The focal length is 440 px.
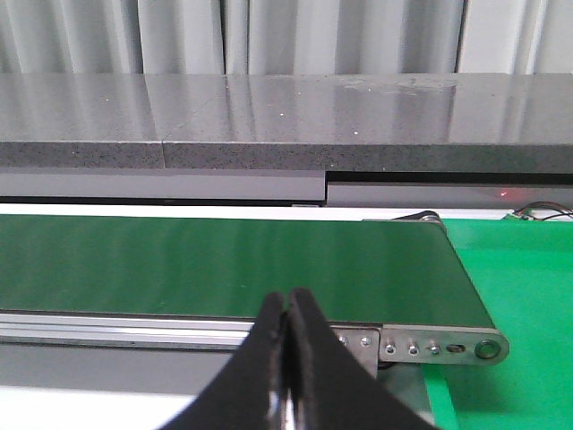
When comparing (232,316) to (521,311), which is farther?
(521,311)

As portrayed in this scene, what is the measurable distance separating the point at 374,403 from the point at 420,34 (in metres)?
1.186

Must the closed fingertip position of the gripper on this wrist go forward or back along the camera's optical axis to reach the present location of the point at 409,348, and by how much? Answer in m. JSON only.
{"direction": "forward", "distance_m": 0.172}

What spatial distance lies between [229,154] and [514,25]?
83.8cm

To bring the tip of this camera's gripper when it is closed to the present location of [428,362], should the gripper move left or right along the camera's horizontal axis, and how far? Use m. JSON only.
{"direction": "right", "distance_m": 0.092}

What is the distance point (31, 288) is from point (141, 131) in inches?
13.66

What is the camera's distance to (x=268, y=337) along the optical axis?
0.289ft

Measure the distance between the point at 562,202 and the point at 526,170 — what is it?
8.1 cm

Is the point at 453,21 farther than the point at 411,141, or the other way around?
the point at 453,21

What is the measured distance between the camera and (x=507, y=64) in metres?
1.077

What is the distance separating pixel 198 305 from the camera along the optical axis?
31.1 centimetres

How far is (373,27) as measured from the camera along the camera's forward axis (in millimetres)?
1112

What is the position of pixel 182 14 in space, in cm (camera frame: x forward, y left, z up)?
(110.4, 25.3, 47.2)

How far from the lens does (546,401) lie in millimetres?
313

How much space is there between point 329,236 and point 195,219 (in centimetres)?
13.2

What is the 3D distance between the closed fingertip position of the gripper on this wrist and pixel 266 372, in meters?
0.041

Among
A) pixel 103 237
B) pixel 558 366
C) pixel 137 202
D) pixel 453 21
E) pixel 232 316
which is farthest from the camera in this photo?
pixel 453 21

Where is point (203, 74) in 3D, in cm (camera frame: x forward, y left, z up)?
(112.3, 20.3, 32.9)

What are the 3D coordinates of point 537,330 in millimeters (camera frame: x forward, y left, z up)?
(380, -217, -107)

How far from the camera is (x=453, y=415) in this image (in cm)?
27.9

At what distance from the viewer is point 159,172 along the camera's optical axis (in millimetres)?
608

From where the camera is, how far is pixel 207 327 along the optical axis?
0.301 metres

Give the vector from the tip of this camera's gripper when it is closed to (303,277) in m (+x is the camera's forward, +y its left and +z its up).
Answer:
(0.224, -0.013, -0.024)

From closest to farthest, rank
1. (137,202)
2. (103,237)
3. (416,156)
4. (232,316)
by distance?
(232,316)
(103,237)
(416,156)
(137,202)

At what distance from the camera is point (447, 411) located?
0.925ft

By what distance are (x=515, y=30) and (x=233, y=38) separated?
671 millimetres

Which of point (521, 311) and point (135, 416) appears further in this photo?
point (521, 311)
